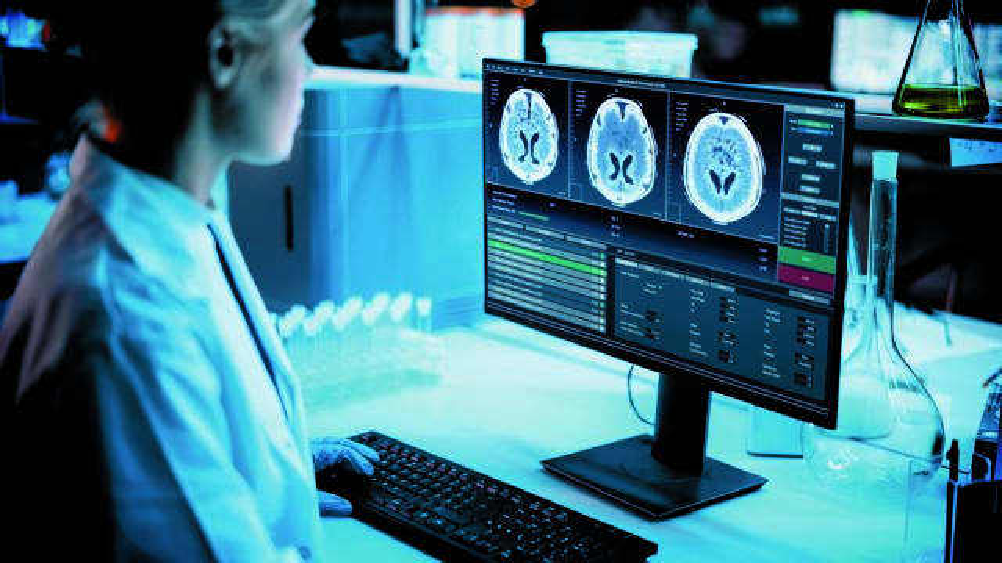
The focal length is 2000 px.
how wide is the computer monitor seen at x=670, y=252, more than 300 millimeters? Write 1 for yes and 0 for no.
1
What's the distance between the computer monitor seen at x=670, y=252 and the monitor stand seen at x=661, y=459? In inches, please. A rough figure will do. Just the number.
10
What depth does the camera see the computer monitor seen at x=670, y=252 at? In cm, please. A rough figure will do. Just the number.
228
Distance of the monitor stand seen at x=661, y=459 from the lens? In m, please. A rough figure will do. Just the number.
2.38
